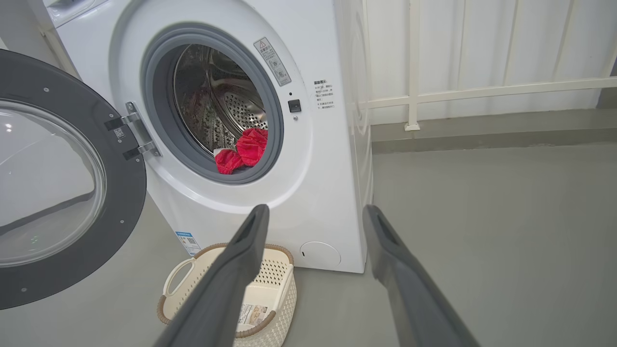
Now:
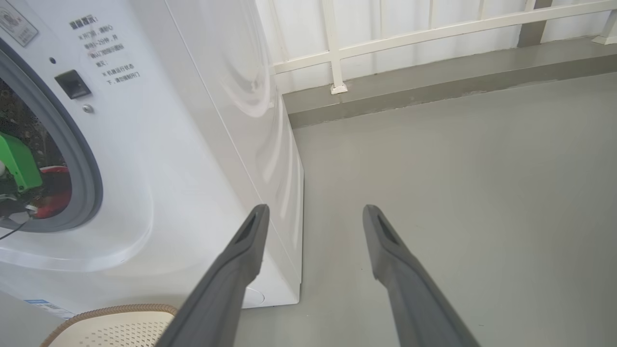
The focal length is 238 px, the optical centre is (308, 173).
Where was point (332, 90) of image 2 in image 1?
[406, 127]
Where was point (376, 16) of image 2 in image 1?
[454, 71]
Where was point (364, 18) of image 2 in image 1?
[443, 72]
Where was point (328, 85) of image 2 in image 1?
[402, 123]
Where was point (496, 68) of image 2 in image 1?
[569, 126]
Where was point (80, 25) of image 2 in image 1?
[318, 83]
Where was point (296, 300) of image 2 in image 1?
[362, 271]
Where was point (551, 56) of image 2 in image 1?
out of view
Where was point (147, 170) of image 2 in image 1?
[313, 153]
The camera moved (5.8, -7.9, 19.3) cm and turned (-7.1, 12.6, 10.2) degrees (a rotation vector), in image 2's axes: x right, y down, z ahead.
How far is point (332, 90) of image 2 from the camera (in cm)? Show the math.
In image 1: (406, 127)
Lens distortion: small
With the camera's turn undone = (406, 127) rotated by (7.1, -12.6, -10.2) degrees = (340, 87)
Disparity in x = 340 - 332 = 8 px, too small to triangulate
Estimated depth: about 98.6 cm
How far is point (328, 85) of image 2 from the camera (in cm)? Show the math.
In image 1: (402, 123)
Lens distortion: small
With the camera's turn undone = (402, 123) rotated by (7.1, -12.6, -10.2) degrees = (336, 84)
Disparity in x = 336 - 328 = 8 px, too small to triangulate
Estimated depth: about 103.5 cm
